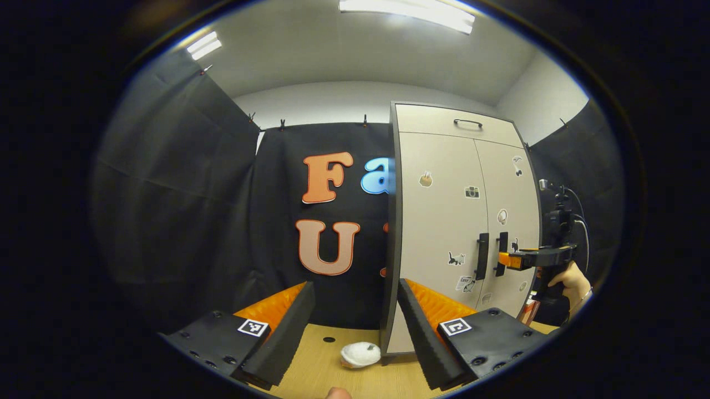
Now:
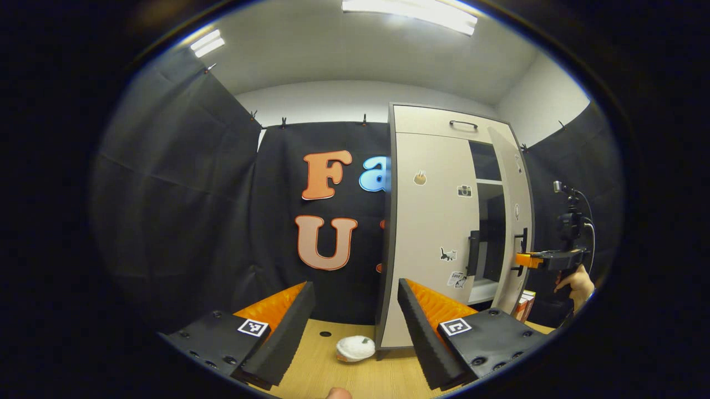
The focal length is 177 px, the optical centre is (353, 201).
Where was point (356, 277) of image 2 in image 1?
[359, 281]
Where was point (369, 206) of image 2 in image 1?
[371, 210]
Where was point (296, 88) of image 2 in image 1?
[295, 90]
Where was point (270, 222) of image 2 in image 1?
[270, 226]
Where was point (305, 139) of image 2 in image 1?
[305, 141]
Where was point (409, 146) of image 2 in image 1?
[413, 145]
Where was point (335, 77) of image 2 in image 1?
[334, 79]
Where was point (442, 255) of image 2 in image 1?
[450, 259]
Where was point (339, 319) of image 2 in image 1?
[343, 324]
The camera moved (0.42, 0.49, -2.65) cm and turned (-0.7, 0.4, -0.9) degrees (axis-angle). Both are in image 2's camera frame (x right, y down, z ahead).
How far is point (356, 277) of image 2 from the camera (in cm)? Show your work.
In image 1: (359, 281)
Lens distortion: too large to triangulate
Depth by eye ≈ 84.3 cm
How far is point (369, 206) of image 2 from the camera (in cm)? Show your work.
In image 1: (371, 210)
Lens distortion: small
Corrected for the turn = (371, 210) rotated by (0.7, -0.4, 0.9) degrees = (370, 208)
Parallax in y = 208 - 206 = 2 px, too small to triangulate
Depth by eye ≈ 91.4 cm
